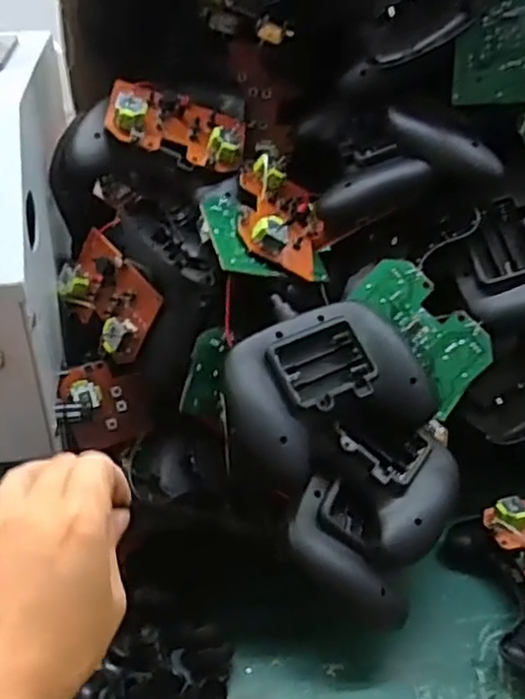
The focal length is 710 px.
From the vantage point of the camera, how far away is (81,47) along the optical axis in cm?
54.0

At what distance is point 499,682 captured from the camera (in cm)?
41.1

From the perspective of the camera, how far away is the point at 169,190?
0.464 meters

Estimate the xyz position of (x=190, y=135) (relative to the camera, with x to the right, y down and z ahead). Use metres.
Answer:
(-0.048, -0.141, 0.478)

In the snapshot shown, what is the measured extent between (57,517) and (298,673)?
20.9 centimetres

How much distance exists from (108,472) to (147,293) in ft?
0.503

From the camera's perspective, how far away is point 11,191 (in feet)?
1.215

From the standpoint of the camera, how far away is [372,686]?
1.334ft

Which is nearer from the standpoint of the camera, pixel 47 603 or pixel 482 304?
pixel 47 603

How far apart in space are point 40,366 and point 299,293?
173 millimetres

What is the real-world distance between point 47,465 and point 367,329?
207mm

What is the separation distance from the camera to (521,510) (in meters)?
0.485

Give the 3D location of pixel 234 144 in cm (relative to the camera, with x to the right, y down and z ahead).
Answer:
(-1.9, -13.3, 47.3)

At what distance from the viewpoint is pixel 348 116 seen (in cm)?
52.5

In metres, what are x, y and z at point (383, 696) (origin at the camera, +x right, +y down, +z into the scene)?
(0.070, 0.201, 0.400)

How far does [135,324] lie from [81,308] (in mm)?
57

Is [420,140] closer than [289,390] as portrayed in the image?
No

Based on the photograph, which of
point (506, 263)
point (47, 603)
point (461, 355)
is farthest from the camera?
point (506, 263)

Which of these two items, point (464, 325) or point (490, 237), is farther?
point (490, 237)

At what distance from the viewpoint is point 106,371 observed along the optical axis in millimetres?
466

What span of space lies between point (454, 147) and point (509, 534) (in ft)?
0.835

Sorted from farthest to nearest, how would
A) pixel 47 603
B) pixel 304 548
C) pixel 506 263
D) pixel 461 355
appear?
pixel 506 263
pixel 461 355
pixel 304 548
pixel 47 603

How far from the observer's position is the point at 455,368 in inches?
17.32
